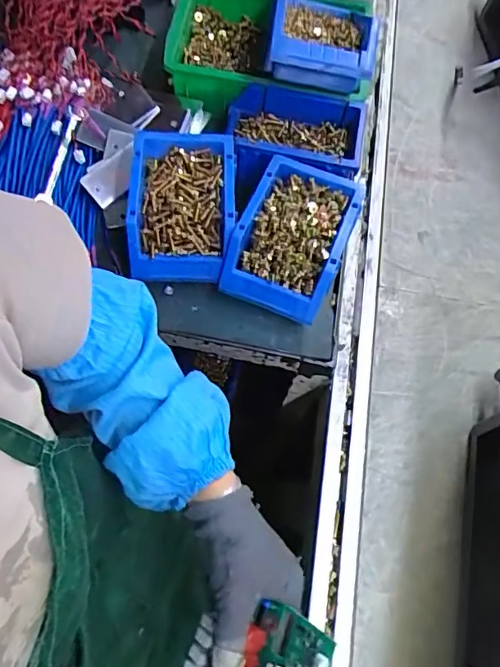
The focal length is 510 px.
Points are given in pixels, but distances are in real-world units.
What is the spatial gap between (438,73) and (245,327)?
489mm

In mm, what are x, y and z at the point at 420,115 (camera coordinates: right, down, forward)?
(232, -298, 697)

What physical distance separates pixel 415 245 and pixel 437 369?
161mm

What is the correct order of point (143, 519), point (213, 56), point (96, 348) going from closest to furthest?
point (96, 348), point (143, 519), point (213, 56)

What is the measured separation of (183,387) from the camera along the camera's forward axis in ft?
1.376

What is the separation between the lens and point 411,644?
445 mm

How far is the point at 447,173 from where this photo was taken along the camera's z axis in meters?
0.663

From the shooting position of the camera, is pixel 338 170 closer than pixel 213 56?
Yes

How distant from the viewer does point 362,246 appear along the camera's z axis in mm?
614

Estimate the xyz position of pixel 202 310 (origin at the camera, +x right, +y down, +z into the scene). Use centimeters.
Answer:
(-5.1, -2.4, 54.7)

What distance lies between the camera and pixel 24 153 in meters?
0.590

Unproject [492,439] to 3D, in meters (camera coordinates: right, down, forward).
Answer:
(0.234, 0.102, 0.493)

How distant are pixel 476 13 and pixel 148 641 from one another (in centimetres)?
94.6

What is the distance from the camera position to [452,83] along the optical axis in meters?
0.712

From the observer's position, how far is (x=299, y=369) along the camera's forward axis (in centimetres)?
54.4

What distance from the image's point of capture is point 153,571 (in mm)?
517

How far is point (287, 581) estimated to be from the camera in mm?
393

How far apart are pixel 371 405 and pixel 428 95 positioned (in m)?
0.457

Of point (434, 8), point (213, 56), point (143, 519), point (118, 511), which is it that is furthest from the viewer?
point (434, 8)

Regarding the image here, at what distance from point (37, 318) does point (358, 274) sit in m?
0.386

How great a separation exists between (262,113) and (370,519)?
0.460m

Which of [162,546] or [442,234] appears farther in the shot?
[442,234]

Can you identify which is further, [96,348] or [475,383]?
[475,383]
